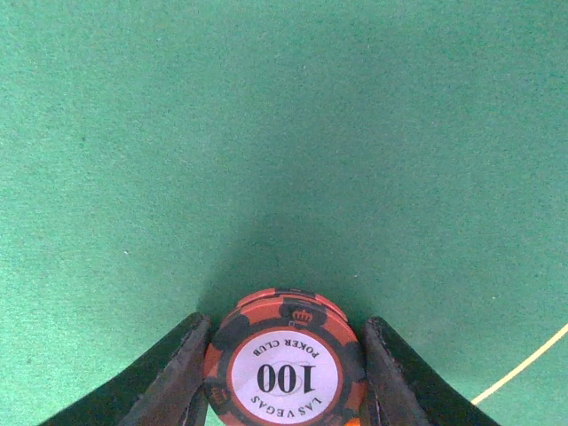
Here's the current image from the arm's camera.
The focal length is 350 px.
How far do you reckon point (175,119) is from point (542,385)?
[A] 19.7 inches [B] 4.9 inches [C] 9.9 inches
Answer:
[B] 4.9 inches
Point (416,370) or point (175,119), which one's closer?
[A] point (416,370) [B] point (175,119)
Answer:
[A] point (416,370)
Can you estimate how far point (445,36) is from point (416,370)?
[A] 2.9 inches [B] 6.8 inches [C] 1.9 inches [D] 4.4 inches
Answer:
[A] 2.9 inches
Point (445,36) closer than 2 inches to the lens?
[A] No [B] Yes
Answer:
[A] No
